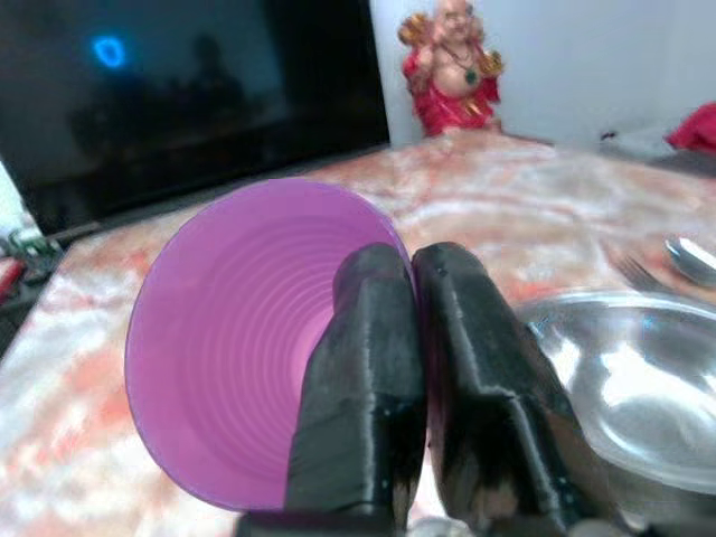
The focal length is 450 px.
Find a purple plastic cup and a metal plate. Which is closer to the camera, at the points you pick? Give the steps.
Purple plastic cup: at (232, 313), depth ≈ 13.4 cm
Metal plate: at (632, 357), depth ≈ 27.4 cm
Depths: 13.4 < 27.4
Closer: purple plastic cup
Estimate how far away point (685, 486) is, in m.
0.20
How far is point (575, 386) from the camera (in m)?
0.27
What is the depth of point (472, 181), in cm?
72.0
